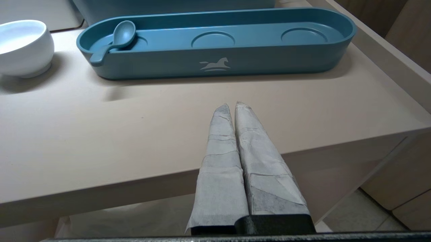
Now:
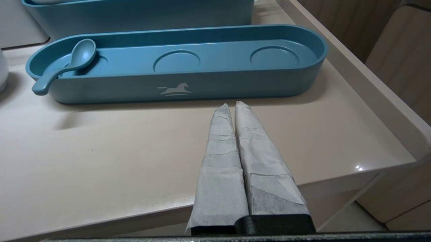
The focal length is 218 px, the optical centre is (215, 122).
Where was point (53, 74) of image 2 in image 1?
[105, 49]
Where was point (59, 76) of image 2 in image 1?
[110, 51]
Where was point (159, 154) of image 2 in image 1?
[205, 121]
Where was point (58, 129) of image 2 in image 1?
[106, 101]
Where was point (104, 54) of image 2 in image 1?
[142, 35]
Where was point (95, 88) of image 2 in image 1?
[141, 63]
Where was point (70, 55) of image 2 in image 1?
[112, 35]
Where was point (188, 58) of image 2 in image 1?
[222, 39]
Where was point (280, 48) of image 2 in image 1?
[309, 29]
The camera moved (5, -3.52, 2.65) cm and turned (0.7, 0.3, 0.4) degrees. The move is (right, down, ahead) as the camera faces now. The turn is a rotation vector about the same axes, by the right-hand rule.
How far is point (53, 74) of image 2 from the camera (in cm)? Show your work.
Same point in image 1: (105, 49)
Lens distortion: small
Without the rotation = (105, 49) rotated by (-0.7, -0.3, -0.4) degrees = (104, 53)
Disparity in x = 104 − 53 = 51 px
Pixels from centre = 104 − 215 = -111 px
Depth = (focal length × move right − pixels from centre × move ahead) / disparity = (218 × 5 − (-111) × 2.65) / 51 = (1090 − (-294.15)) / 51 = 1384.15 / 51 = 27.1 cm
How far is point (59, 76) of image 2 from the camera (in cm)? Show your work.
Same point in image 1: (110, 51)
Lens distortion: small
Without the rotation = (110, 51) rotated by (-0.7, -0.3, -0.4) degrees = (109, 54)
Disparity in x = 109 − 59 = 50 px
Pixels from centre = 109 − 215 = -106 px
Depth = (focal length × move right − pixels from centre × move ahead) / disparity = (218 × 5 − (-106) × 2.65) / 50 = (1090 − (-280.9)) / 50 = 1370.9 / 50 = 27.4 cm
